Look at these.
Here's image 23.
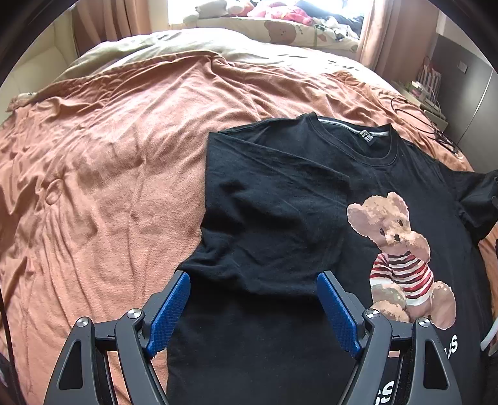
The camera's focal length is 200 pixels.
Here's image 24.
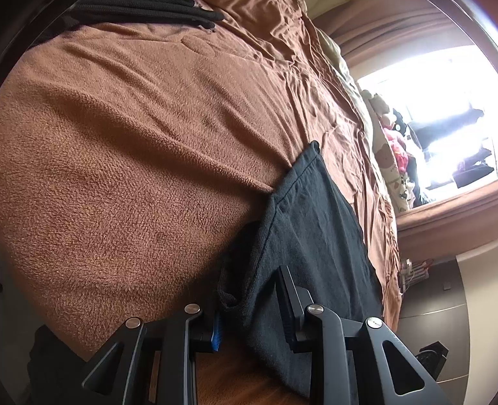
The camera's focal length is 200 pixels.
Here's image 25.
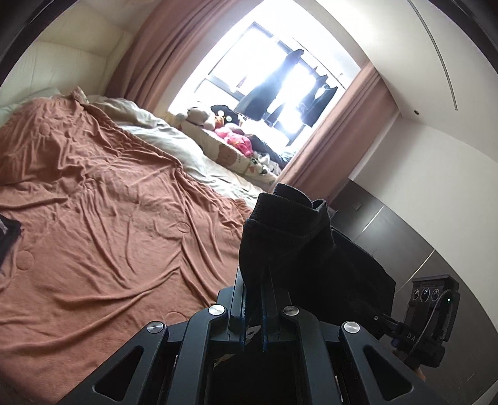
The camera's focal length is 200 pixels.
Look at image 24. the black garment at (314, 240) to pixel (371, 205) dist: 50.9 cm
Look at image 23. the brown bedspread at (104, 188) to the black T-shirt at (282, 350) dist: 30.0 cm
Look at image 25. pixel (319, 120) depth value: 188.1 cm
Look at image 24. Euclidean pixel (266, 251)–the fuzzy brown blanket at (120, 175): 10.4 cm
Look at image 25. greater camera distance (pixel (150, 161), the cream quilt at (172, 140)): the cream quilt at (172, 140)
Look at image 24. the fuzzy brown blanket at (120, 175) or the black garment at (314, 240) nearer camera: the fuzzy brown blanket
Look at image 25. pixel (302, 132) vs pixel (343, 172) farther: pixel (302, 132)
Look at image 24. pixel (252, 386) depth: 10.2 cm
